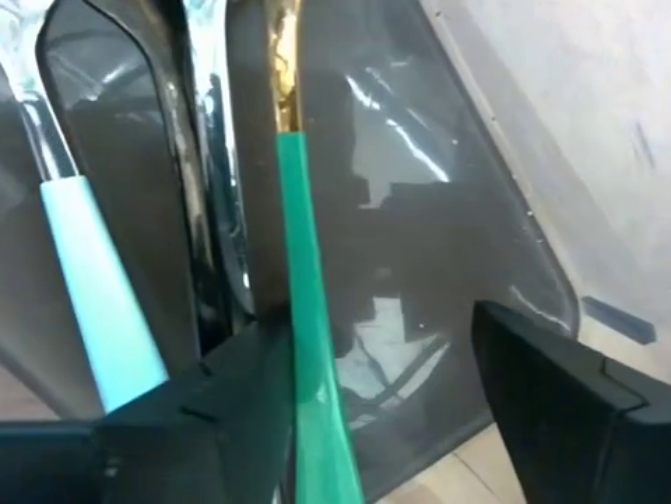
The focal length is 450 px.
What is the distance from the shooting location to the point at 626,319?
12.2cm

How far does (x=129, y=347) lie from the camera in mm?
91

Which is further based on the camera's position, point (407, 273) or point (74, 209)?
point (407, 273)

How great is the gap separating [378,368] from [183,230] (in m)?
0.06

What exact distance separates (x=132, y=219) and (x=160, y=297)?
1.8cm

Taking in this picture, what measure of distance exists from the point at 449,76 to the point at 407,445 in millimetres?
93

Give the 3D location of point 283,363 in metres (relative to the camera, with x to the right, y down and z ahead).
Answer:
(-0.010, 0.021, 0.088)

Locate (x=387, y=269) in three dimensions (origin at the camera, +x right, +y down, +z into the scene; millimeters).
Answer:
(12, 4, 108)

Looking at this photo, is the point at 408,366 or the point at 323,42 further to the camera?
the point at 408,366

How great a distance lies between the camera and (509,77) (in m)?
0.10

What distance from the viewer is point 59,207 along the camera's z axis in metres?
0.09

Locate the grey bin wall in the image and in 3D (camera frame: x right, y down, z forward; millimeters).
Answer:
(425, 210), at (21, -10, 107)

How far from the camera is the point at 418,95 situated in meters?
0.10

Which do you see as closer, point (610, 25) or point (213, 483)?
point (213, 483)

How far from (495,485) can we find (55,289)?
0.12 metres

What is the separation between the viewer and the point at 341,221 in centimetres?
10.4

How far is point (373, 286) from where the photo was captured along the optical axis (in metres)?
0.11

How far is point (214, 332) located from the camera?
0.330 ft
